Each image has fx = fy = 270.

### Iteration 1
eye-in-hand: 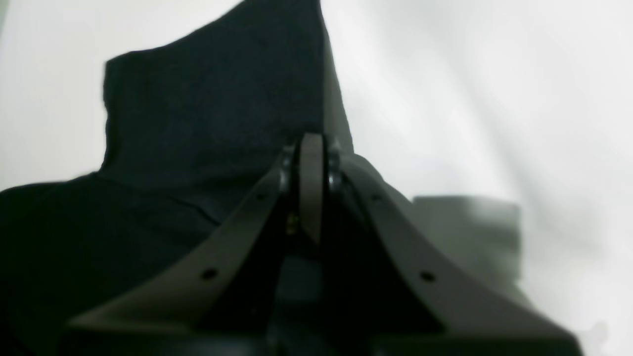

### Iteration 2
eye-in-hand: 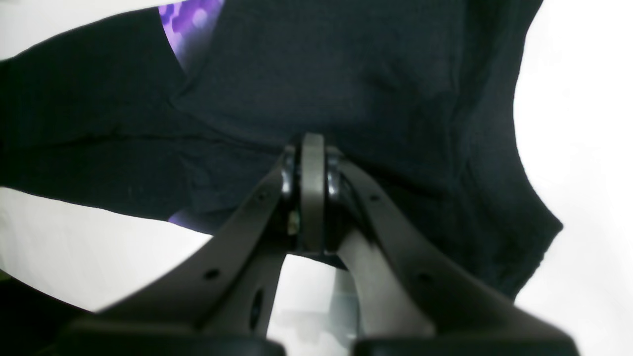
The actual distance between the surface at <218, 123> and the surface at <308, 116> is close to 62 mm.
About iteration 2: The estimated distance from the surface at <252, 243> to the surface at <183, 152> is 159 mm.
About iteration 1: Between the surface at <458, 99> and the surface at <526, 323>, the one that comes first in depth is the surface at <526, 323>.
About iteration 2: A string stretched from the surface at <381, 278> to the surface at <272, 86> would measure 147 mm.
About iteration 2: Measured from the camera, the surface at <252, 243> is 67 mm away.
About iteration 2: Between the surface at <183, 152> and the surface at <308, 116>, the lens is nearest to the surface at <308, 116>.
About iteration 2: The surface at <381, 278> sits 65 mm from the camera.
